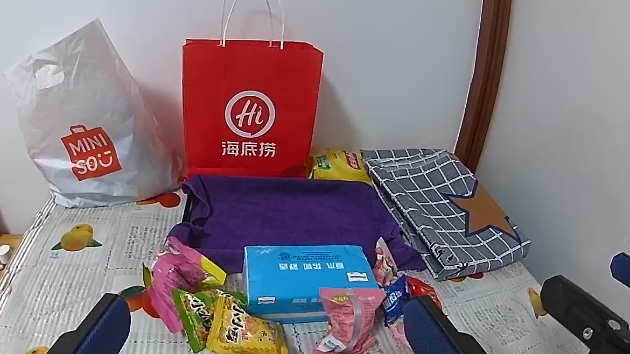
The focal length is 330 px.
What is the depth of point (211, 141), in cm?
56.9
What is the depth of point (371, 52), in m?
0.635
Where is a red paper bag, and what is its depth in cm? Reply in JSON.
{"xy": [252, 109], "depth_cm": 54.3}
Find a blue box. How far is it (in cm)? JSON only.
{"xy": [306, 281], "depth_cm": 36.5}
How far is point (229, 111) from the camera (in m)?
0.542
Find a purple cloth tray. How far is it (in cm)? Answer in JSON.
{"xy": [279, 211], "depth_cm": 57.6}
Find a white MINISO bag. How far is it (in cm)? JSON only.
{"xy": [85, 131], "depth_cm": 46.2}
